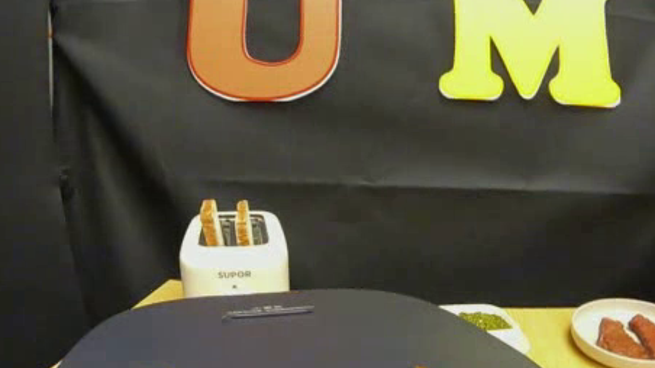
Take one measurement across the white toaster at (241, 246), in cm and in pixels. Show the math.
True size ≈ 12.4 cm
Edges: (180, 249), (286, 244)
Size in the image = √((286 - 180)² + (249 - 244)²) = 106 px
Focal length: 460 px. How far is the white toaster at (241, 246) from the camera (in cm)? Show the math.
Depth = focal length · true size / size in the image = 460 · 12.4 / 106 = 53.8 cm
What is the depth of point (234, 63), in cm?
77.5
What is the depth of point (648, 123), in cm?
66.6
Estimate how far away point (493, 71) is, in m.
0.72
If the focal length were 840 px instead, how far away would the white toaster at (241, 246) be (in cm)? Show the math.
Depth = focal length · true size / size in the image = 840 · 12.4 / 106 = 98.3 cm
